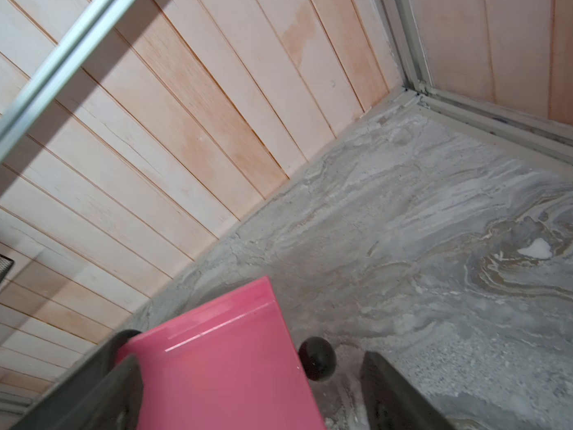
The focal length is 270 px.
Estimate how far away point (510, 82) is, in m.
0.36
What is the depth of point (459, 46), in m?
0.40
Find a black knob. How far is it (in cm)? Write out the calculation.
Position in the image: (315, 352)
Edges: (302, 364), (334, 351)
Apparent span = √((334 − 302)² + (364 − 351)²) = 35 px
Physical span ≈ 2.8 cm
Depth = focal length × physical span ÷ apparent span = 270 × 2.8 ÷ 35 = 21.6 cm
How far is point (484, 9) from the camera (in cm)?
33.2
